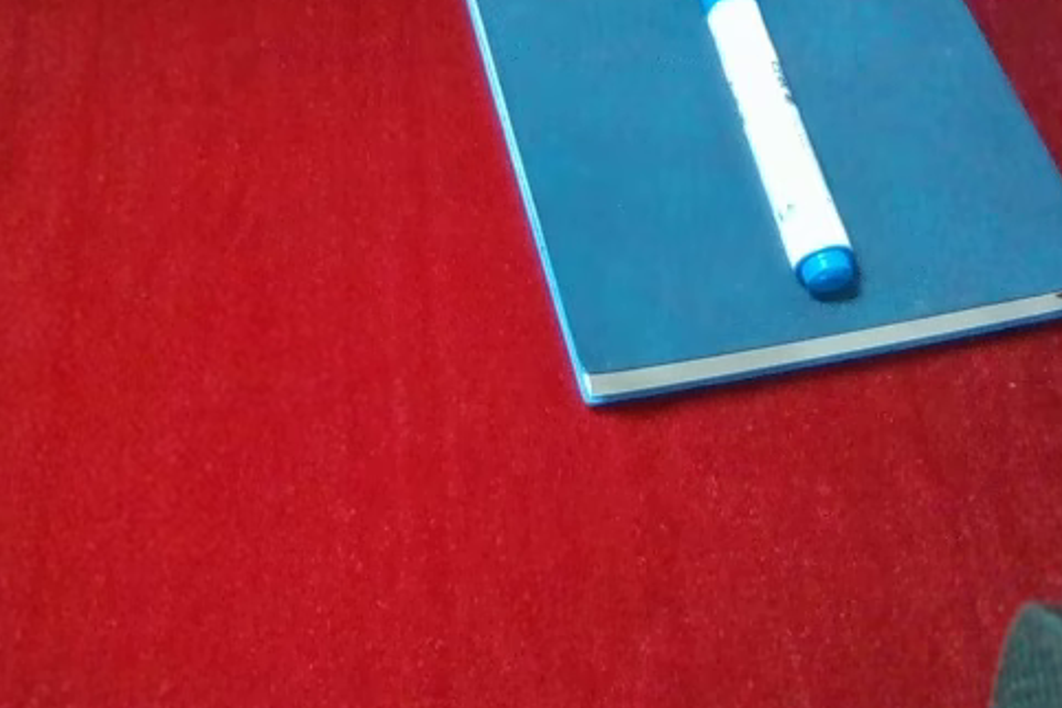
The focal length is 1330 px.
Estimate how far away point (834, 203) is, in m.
0.398
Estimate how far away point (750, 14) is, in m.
0.417
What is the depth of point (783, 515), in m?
0.366
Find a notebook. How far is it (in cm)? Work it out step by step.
Location: (893, 148)
Edges: (509, 152), (995, 59)
Apparent size = sqrt((995 - 509)^2 + (152 - 59)^2) = 495 px
Real size: about 15.4 cm
Distance from the camera = focal length * real size / apparent size = 1330 * 15.4 / 495 = 41.4 cm
